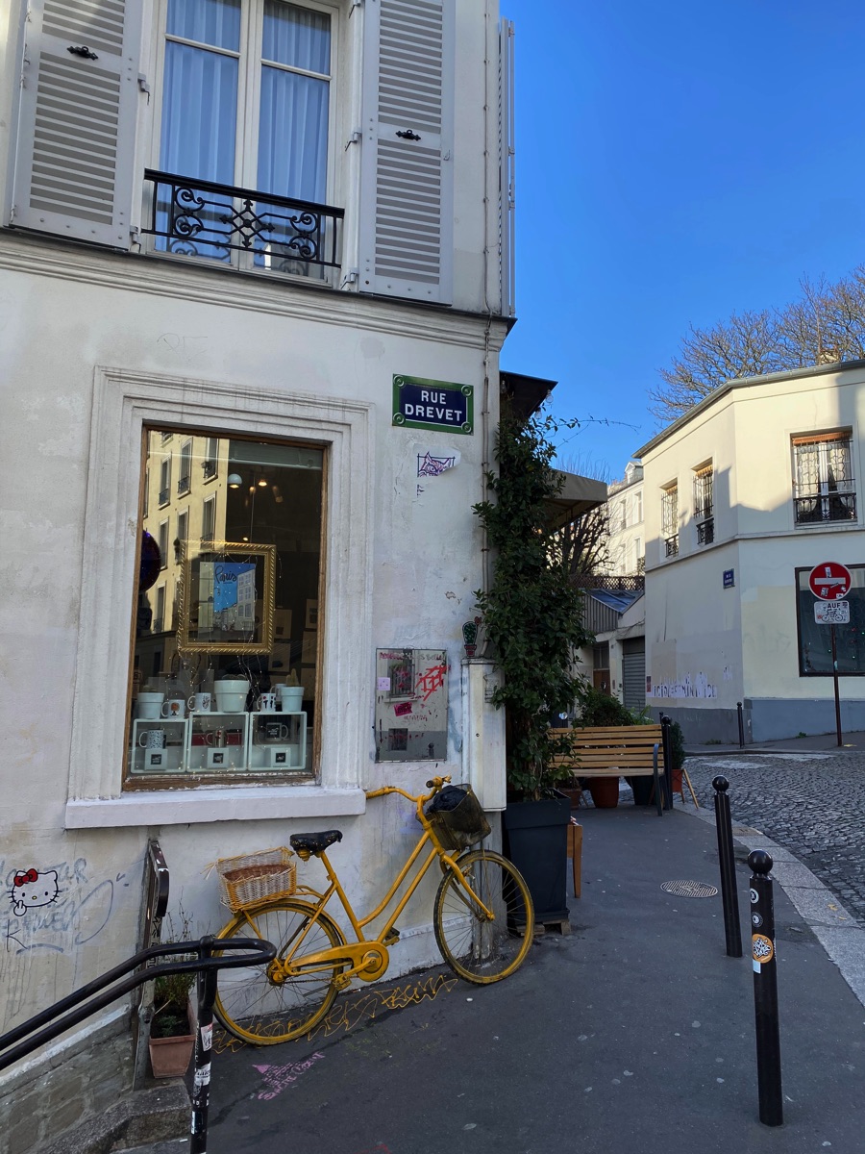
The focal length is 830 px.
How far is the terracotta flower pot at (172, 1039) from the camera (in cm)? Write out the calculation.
Endpoints: (167, 1007), (167, 1078)
Real span ≈ 31.9 cm
Span in pixels = 1078 - 1007 = 71 px
Distance from the camera = focal length * real span / span in pixels = 830 * 31.9 / 71 = 372.9 cm
